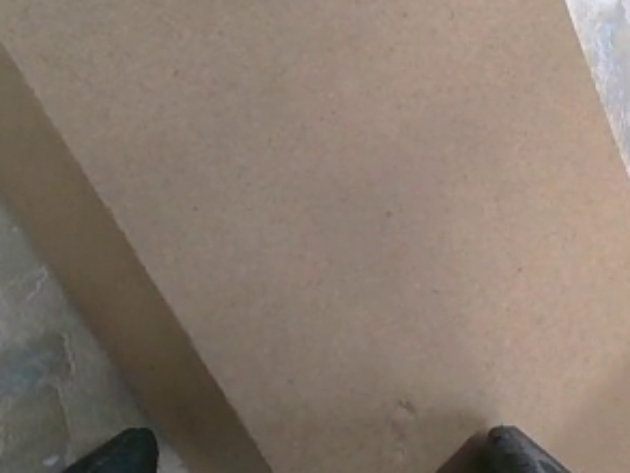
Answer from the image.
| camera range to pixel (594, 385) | 15.7 centimeters. |
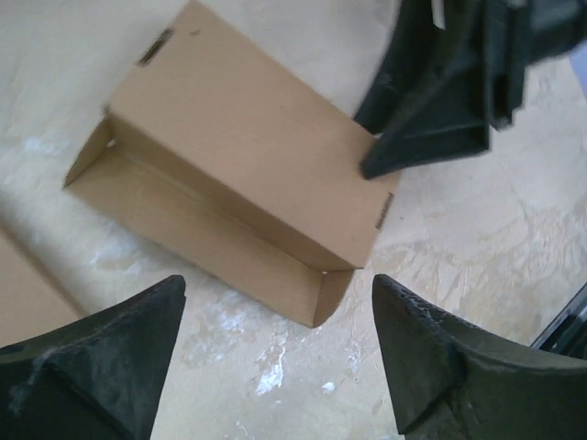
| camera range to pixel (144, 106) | 19.1 centimeters. |
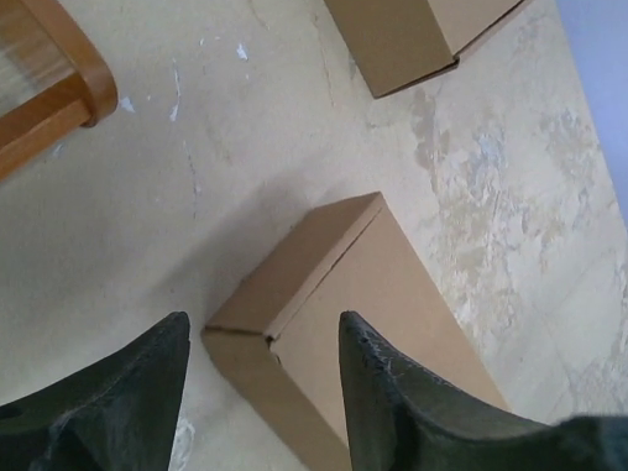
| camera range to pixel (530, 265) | 41.8 centimeters. |
